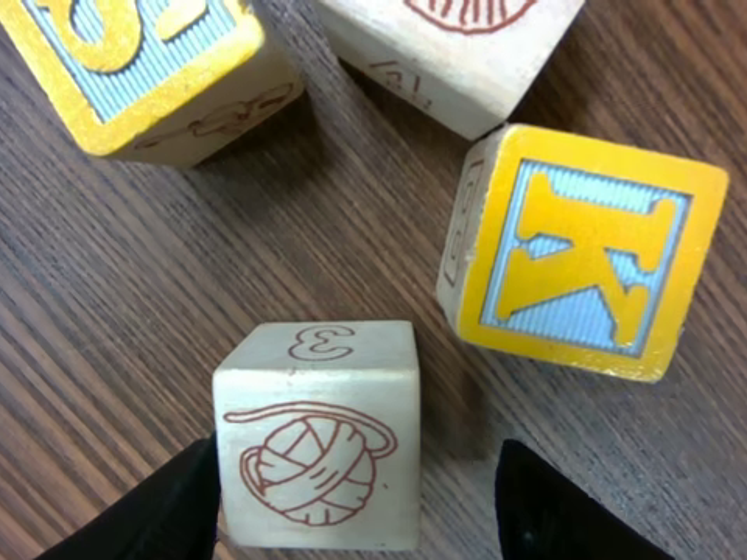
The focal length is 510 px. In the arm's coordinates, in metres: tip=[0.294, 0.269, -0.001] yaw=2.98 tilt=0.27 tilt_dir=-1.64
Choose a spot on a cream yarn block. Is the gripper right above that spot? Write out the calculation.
Cream yarn block: pixel (318, 451)
Where the gripper would land: (358, 463)
Gap right in the picture ≈ -0.005 m
Gap up in the picture ≈ 0.010 m
Picture right, in the arm's axes = (cos(yaw), sin(yaw)) = (cos(2.98), sin(2.98)) = (-0.987, 0.161)
Picture up, in the arm's axes = (-sin(yaw), cos(yaw)) = (-0.161, -0.987)
Move = gap right * picture right + gap up * picture up = -0.005 * (-0.987, 0.161) + 0.010 * (-0.161, -0.987) = (0.003, -0.011) m
Target = tip + move = (0.294, 0.269) + (0.003, -0.011) = (0.297, 0.258) m
Length of the move = sqrt(0.003^2 + (-0.011)^2) = 0.011 m
Lined up (within 0.02 m)? 0.011 < 0.02, so yes
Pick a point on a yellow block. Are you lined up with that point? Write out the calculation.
Yellow block: pixel (140, 63)
Where the gripper would land: (358, 463)
Gap right in the picture ≈ -0.028 m
Gap up in the picture ≈ 0.066 m
Picture right, in the arm's axes = (cos(yaw), sin(yaw)) = (cos(2.98), sin(2.98)) = (-0.987, 0.161)
Picture up, in the arm's axes = (-sin(yaw), cos(yaw)) = (-0.161, -0.987)
Move = gap right * picture right + gap up * picture up = -0.028 * (-0.987, 0.161) + 0.066 * (-0.161, -0.987) = (0.017, -0.070) m
Target = tip + move = (0.294, 0.269) + (0.017, -0.070) = (0.311, 0.199) m
Length of the move = sqrt(0.017^2 + (-0.070)^2) = 0.072 m
Lined up (within 0.02 m)? 0.072 >= 0.02, so no
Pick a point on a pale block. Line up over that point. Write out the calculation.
Pale block: pixel (450, 45)
Where the gripper would land: (358, 463)
Gap right in the picture ≈ 0.012 m
Gap up in the picture ≈ 0.068 m
Picture right, in the arm's axes = (cos(yaw), sin(yaw)) = (cos(2.98), sin(2.98)) = (-0.987, 0.161)
Picture up, in the arm's axes = (-sin(yaw), cos(yaw)) = (-0.161, -0.987)
Move = gap right * picture right + gap up * picture up = 0.012 * (-0.987, 0.161) + 0.068 * (-0.161, -0.987) = (-0.023, -0.065) m
Target = tip + move = (0.294, 0.269) + (-0.023, -0.065) = (0.271, 0.204) m
Length of the move = sqrt((-0.023)^2 + (-0.065)^2) = 0.069 m
Lined up before moving (within 0.02 m)? 0.069 >= 0.02, so no
